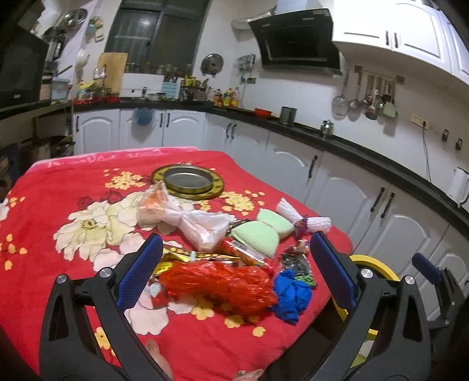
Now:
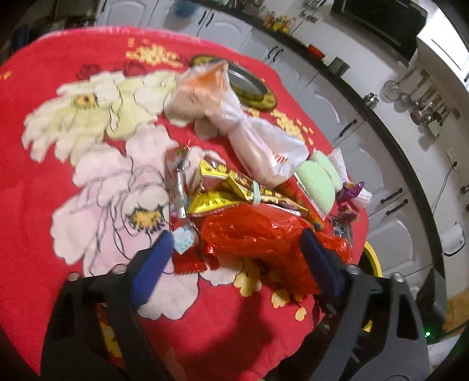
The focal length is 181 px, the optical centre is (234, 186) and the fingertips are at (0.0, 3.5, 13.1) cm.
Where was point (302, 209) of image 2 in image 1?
[233, 258]
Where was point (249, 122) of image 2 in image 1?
[187, 215]
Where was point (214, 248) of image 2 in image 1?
[170, 291]
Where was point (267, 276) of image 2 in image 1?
[220, 307]
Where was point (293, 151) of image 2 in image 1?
[218, 224]
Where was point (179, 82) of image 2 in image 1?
[139, 204]
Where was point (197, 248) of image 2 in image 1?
[163, 292]
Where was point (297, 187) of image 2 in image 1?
[230, 245]
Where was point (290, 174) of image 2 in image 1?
[215, 239]
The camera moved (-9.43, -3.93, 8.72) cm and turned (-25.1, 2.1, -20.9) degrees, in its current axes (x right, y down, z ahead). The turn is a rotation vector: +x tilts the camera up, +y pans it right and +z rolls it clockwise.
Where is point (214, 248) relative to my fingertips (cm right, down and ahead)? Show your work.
In image 1: (170, 291)
Lens distortion: too large to triangulate
Estimated depth ~ 12.1 cm
Right of the camera ~ -1.4 cm
Down from the camera ~ 4.3 cm
From the fingertips = (right, down, depth) - fingertips = (-1.4, 4.3, 12.1) - (0.0, 3.5, 13.1) = (-1.4, 0.8, -1.0) cm
Between the fingers? yes
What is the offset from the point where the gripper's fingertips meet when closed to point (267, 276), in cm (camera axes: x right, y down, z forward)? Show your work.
In image 1: (220, 307)
Lens distortion: too large to triangulate
Estimated depth ~ 14.7 cm
Right of the camera ~ 3.0 cm
Down from the camera ~ 8.1 cm
From the fingertips = (right, down, depth) - fingertips = (3.0, 8.1, 14.7) - (0.0, 3.5, 13.1) = (3.0, 4.6, 1.6) cm
Between the fingers? no
